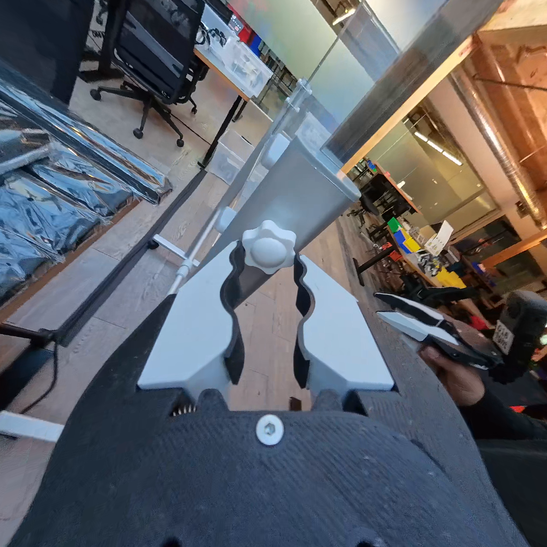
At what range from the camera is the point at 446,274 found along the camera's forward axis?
3.392m

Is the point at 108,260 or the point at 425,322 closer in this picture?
the point at 425,322

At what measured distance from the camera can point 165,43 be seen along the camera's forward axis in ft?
5.159

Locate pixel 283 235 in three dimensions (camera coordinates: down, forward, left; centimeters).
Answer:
(-2.2, 13.5, -0.6)

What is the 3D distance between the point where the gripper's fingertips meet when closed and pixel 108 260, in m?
1.339

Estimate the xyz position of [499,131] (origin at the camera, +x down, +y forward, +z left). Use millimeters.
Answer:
(-2750, 4435, -4369)

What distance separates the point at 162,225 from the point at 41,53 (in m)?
1.171

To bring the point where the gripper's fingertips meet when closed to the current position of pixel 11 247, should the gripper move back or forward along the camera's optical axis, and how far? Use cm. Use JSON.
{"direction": "forward", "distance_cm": 9.7}

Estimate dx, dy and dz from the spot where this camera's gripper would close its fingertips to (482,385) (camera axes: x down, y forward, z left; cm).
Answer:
(16.7, 16.2, -28.7)

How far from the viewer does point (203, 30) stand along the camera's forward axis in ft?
5.274

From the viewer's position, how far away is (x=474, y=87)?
4.026 m

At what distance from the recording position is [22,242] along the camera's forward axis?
25.9 cm

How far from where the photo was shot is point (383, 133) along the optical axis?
415.0 centimetres

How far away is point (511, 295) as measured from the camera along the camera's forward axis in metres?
0.302

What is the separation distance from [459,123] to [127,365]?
655.3 cm

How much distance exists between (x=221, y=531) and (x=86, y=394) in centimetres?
4.8

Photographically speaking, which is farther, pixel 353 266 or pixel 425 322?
pixel 353 266

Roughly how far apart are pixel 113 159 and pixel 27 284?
10.65 inches

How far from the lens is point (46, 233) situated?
0.281 m

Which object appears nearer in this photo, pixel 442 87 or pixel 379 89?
pixel 379 89

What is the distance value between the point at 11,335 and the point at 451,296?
12.059 ft

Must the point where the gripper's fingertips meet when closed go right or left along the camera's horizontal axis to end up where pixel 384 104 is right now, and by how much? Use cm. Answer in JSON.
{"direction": "right", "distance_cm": 6.0}

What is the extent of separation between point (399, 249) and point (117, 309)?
2.914 meters

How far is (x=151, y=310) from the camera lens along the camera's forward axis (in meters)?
1.185

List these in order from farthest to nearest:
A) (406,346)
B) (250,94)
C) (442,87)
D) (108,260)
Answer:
(442,87) → (250,94) → (108,260) → (406,346)

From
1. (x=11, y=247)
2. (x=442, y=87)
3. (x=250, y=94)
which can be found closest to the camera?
(x=11, y=247)

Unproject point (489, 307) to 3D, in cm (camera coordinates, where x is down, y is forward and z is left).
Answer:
(71.7, 483.3, -455.1)
